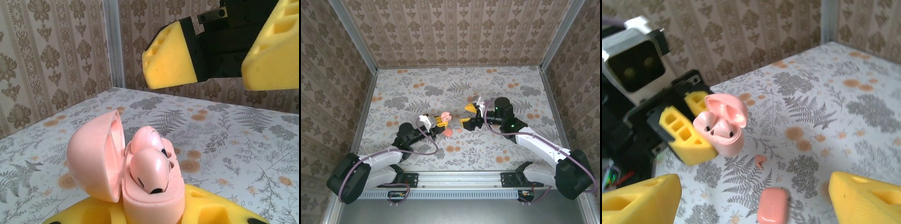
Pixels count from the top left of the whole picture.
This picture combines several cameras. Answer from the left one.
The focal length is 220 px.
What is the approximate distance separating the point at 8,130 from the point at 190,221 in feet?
2.134

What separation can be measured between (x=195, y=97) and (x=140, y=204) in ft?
2.495

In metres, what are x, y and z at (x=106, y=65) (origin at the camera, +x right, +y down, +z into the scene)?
(-0.175, -0.189, 0.884)

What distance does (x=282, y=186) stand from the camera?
350mm

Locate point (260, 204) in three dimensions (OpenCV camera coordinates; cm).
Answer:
(16.9, 13.9, 32.0)

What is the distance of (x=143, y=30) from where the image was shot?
803 mm

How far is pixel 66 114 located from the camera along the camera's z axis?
0.651 metres

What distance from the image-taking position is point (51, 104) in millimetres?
686

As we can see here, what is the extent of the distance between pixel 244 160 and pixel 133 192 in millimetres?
407

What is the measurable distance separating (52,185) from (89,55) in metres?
0.540

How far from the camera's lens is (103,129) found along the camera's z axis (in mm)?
73

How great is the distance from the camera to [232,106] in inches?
26.07

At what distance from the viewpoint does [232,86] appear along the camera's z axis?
0.715 metres

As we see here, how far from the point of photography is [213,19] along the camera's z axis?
19.5 cm

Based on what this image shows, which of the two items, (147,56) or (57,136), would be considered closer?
(147,56)

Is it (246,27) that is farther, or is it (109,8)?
(109,8)

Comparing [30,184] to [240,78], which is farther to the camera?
[240,78]

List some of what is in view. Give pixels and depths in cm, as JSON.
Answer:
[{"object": "charging case", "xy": [153, 211], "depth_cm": 6.0}, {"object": "lid", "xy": [95, 155], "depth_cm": 6.1}]
